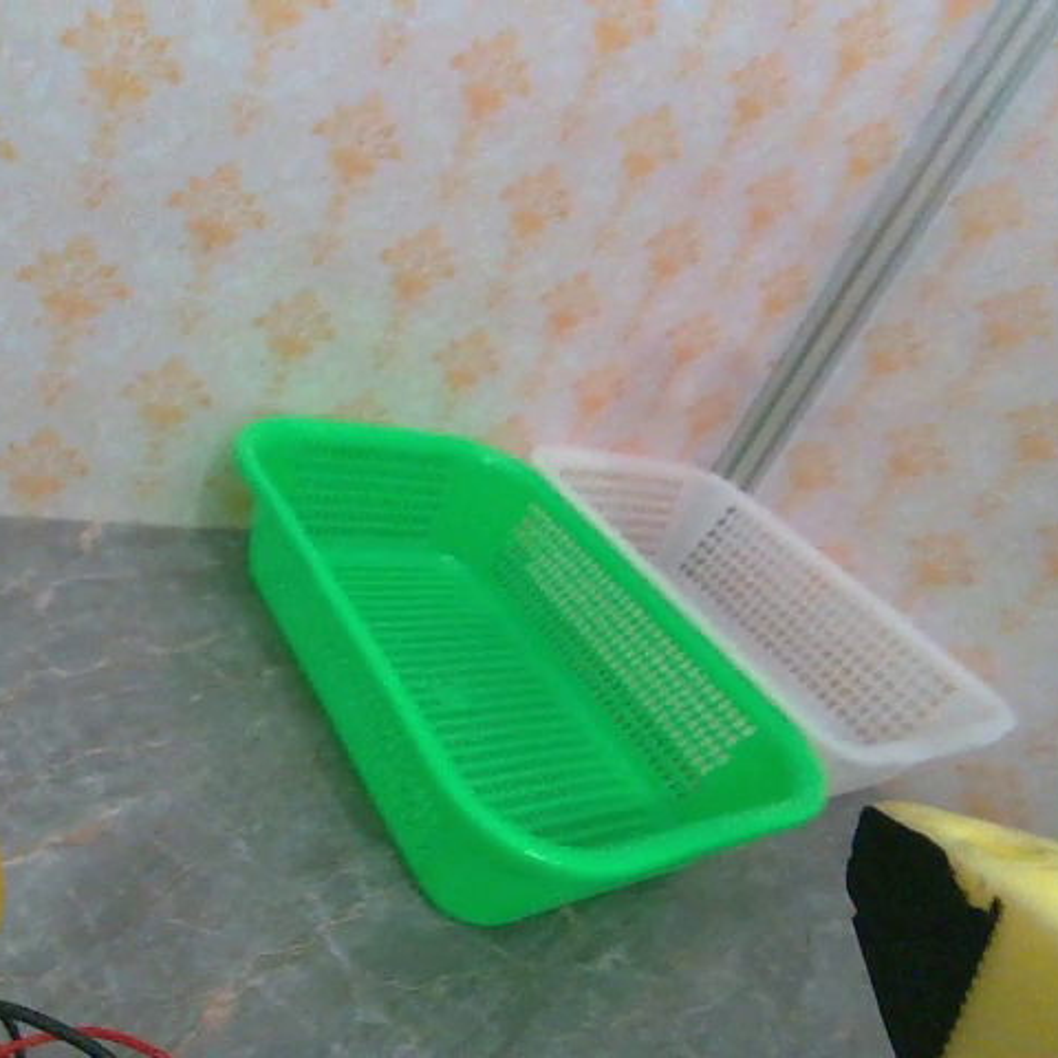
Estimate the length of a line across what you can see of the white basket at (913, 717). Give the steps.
Physical size ≈ 35.6 cm
Edge pixels: (565, 448), (932, 759)
Size in the image = √((932 − 565)² + (759 − 448)²) = 481 px
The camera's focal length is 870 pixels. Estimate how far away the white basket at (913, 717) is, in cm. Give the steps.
Depth = focal length × physical size ÷ size in the image = 870 × 35.6 ÷ 481 = 64.4 cm
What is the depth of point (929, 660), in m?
0.678
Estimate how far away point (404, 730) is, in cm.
38.4
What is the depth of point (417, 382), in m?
0.647
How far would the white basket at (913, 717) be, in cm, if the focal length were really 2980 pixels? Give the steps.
Depth = focal length × physical size ÷ size in the image = 2980 × 35.6 ÷ 481 = 220.6 cm
